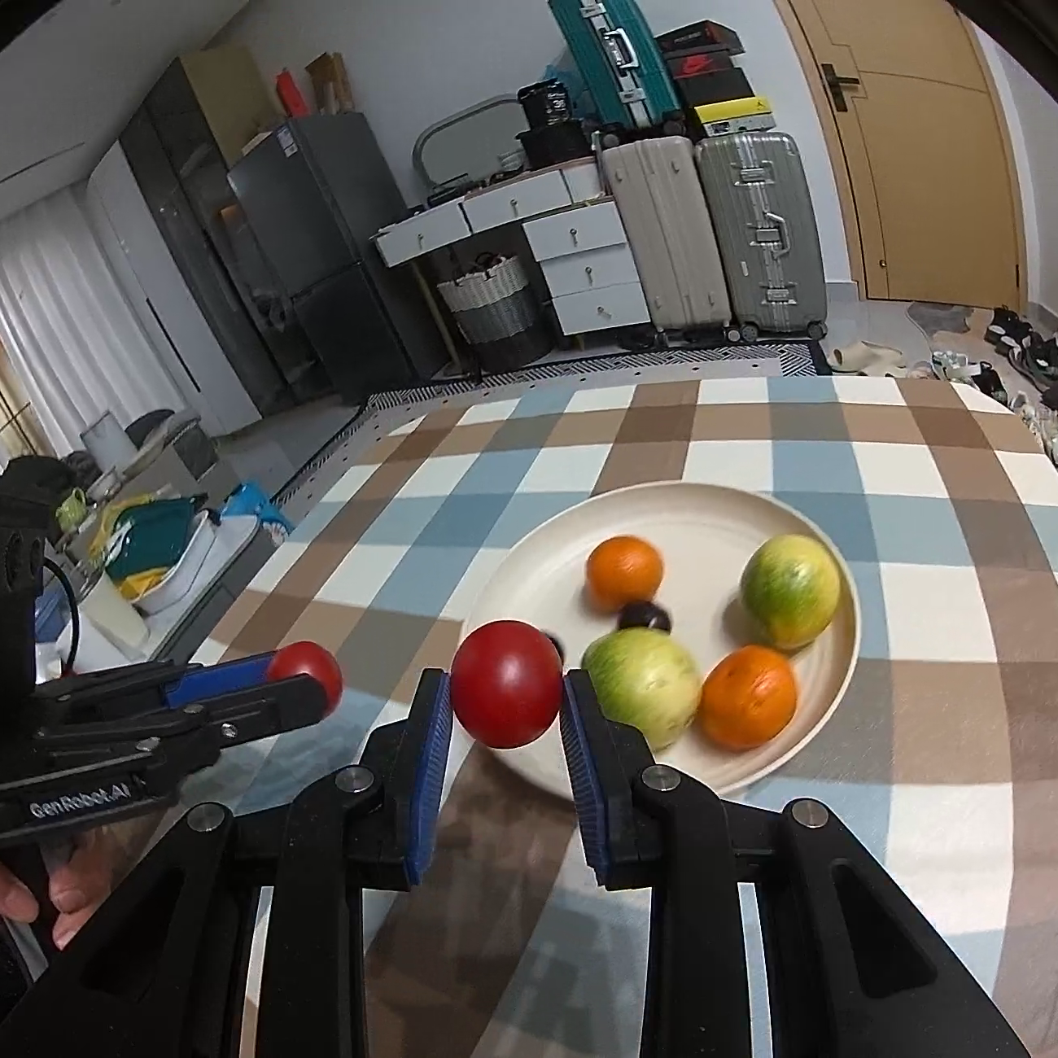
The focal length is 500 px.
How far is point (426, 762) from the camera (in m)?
0.087
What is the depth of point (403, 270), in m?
1.908
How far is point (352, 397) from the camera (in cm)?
233.7
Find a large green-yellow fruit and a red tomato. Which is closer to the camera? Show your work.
Large green-yellow fruit: at (789, 578), depth ≈ 18.6 cm
Red tomato: at (504, 681), depth ≈ 11.5 cm
Compare the depths: 11.5 < 18.6
Answer: red tomato
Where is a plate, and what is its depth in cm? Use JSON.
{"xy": [704, 531], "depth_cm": 27.5}
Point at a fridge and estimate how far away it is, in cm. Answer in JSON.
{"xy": [315, 189], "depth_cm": 152.7}
